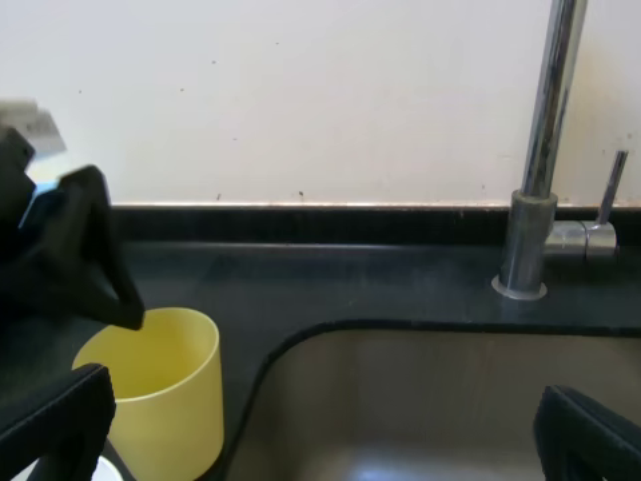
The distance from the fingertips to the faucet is 342 mm.
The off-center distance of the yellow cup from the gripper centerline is 102 mm to the left.
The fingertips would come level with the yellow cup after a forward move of 129 mm.
